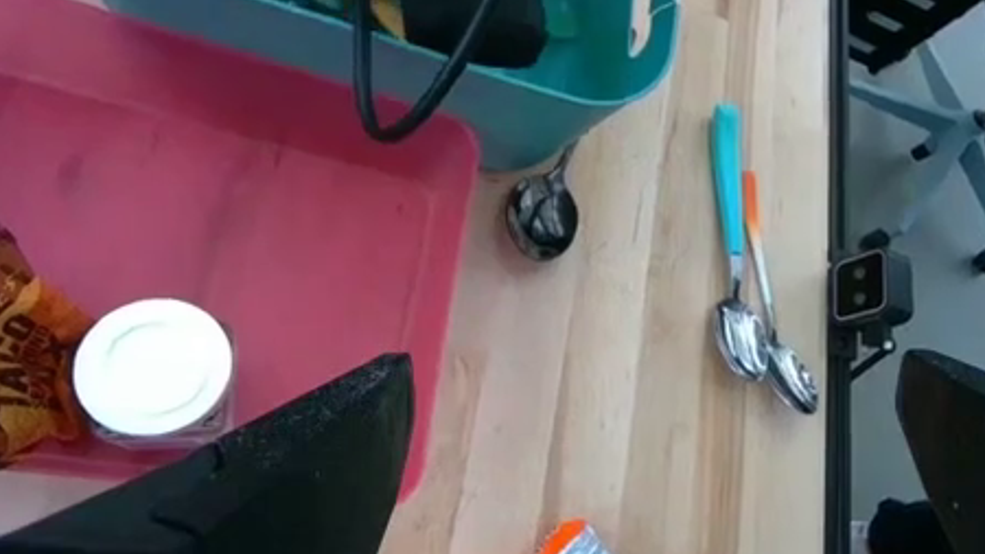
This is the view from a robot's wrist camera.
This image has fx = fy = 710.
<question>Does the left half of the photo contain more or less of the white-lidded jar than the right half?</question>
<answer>more</answer>
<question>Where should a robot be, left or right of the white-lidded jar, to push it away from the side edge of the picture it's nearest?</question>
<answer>left</answer>
